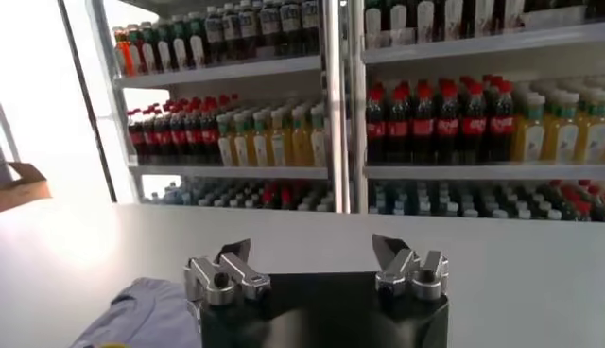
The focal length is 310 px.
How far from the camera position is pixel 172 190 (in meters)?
1.384

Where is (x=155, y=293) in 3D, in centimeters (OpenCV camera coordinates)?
(-17.4, 13.6, 35.6)

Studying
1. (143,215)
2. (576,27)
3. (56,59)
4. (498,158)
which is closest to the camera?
(143,215)

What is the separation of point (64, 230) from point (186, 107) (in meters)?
0.795

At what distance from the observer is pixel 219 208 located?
0.604 meters

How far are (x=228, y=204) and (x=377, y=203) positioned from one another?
0.584 meters

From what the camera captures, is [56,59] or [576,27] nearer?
[576,27]

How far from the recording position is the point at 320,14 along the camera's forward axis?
0.821 meters

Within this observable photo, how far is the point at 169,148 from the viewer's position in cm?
123.8

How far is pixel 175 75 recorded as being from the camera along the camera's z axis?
1.125 m

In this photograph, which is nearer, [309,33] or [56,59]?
[309,33]

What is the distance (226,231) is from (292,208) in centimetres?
62.5

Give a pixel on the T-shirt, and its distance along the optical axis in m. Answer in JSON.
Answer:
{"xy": [142, 317], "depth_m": 0.320}

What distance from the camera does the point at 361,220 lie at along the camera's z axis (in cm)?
50.1

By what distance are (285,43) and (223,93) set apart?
49.7 centimetres

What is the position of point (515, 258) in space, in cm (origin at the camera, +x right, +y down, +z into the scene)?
(25.3, 10.0, 37.0)

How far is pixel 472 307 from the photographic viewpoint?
0.302m

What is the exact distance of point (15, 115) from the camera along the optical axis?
2324mm
